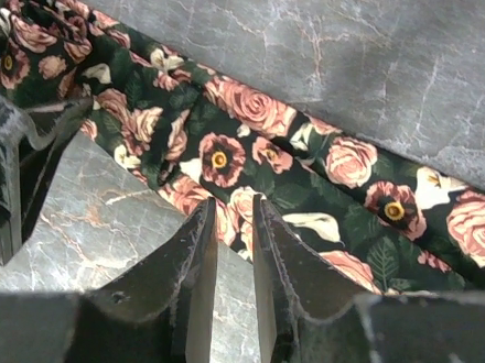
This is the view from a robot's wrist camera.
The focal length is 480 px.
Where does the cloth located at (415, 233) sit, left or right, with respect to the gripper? right
